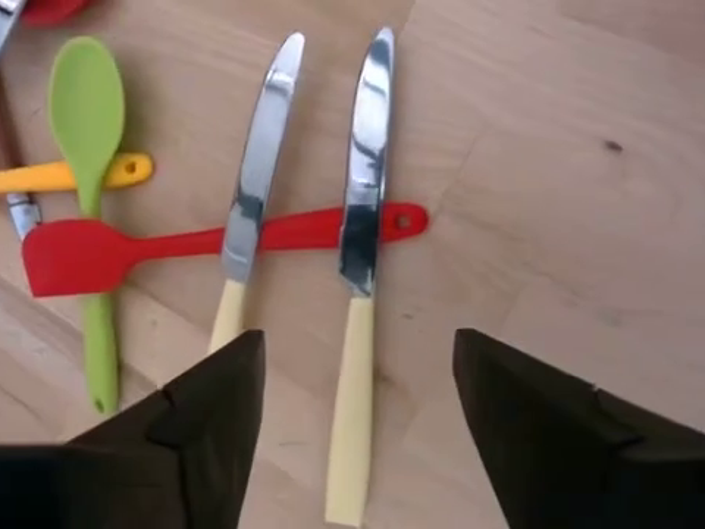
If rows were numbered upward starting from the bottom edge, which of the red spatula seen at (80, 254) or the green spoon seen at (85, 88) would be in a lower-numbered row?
the red spatula
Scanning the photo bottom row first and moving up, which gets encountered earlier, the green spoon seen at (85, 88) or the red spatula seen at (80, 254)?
the red spatula
